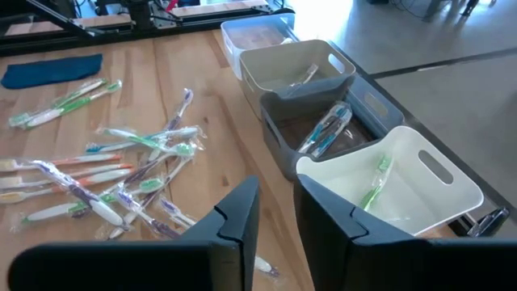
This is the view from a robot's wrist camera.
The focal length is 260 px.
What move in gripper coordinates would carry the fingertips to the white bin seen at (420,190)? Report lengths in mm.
231 mm right, 145 mm down, 241 mm forward
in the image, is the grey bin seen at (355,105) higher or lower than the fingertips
higher
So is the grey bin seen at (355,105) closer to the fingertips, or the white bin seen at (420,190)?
the white bin
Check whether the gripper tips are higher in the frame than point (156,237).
yes
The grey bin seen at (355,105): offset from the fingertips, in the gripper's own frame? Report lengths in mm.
169 mm right, 49 mm down, 380 mm forward
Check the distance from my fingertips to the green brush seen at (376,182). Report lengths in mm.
329 mm
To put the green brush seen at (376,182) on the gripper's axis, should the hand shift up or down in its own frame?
down
